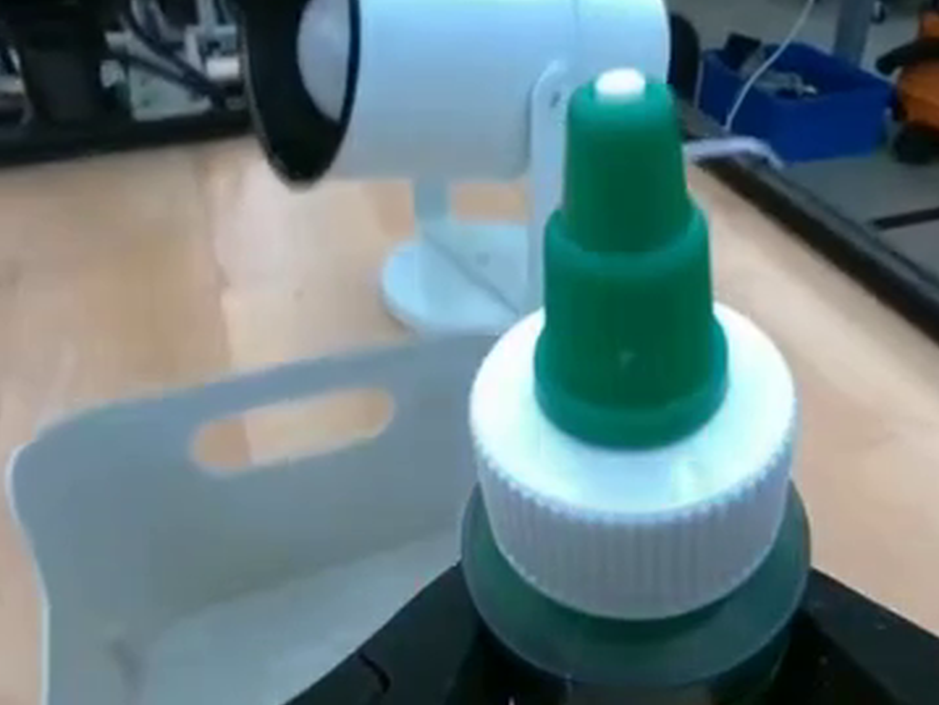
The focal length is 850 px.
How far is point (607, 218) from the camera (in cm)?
6.3
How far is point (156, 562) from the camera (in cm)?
24.3
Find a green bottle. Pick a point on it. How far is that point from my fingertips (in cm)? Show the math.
Where the fingertips would meet: pixel (627, 578), depth ~ 10.9 cm
Green bottle: pixel (636, 522), depth ~ 6.7 cm
Ahead = object depth - fingertip depth = 6.7 - 10.9 = -4.2 cm
Right of the fingertips ~ -0.3 cm
Down from the fingertips ~ -1.1 cm
Distance = sqrt(ahead**2 + right**2 + down**2) = sqrt((-4.2)**2 + (-0.3)**2 + (-1.1)**2) = 4.4 cm
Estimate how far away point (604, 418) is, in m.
0.070
